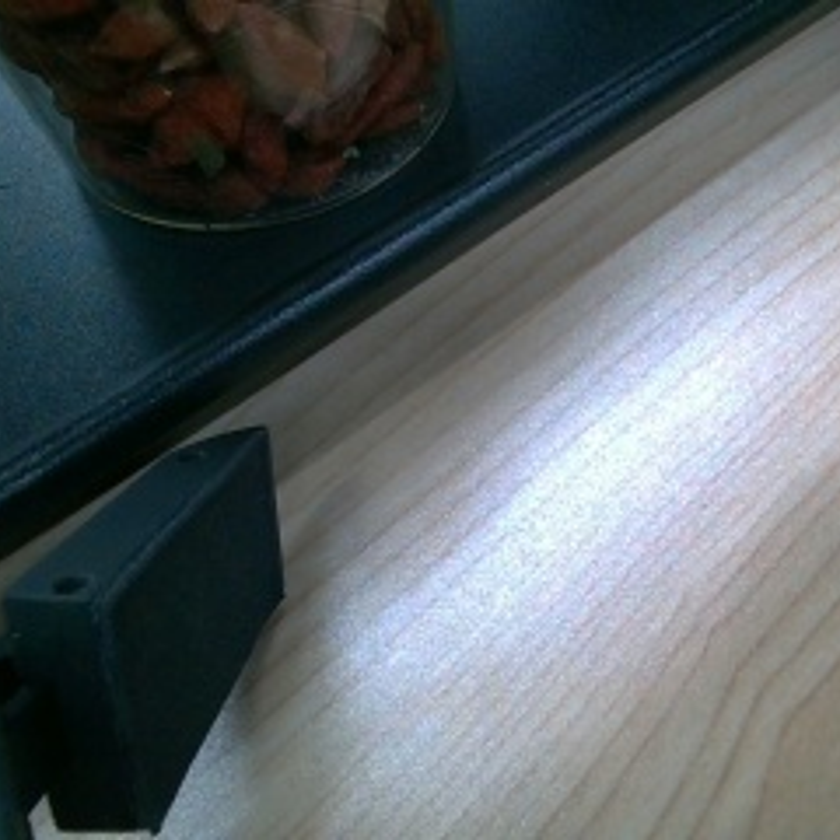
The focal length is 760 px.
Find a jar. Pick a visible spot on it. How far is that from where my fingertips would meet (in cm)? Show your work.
Where the fingertips would meet: at (589, 470), depth ~ 11.4 cm
Jar: at (232, 113), depth ~ 9.8 cm
Forward = object depth - fingertip depth = 9.8 - 11.4 = -1.6 cm
Right of the fingertips ~ -4.8 cm
Down from the fingertips ~ -4.7 cm
Distance = sqrt(forward**2 + right**2 + down**2) = sqrt((-1.6)**2 + (-4.8)**2 + (-4.7)**2) = 6.9 cm
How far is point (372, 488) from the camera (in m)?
0.108
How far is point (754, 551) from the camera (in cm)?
10.3
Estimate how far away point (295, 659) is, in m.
0.097
